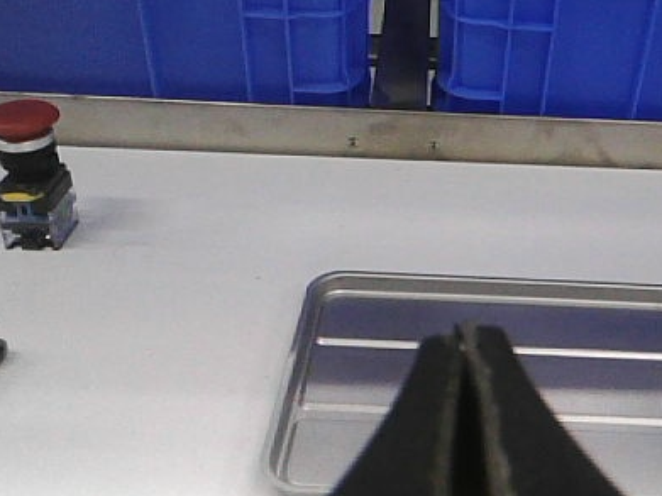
| sideways offset of the red push button at x=29, y=175 from fingertips | Left 0.229 meters. |
| forward distance from the fingertips along the tool axis to the red push button at x=29, y=175 | 0.318 meters. |
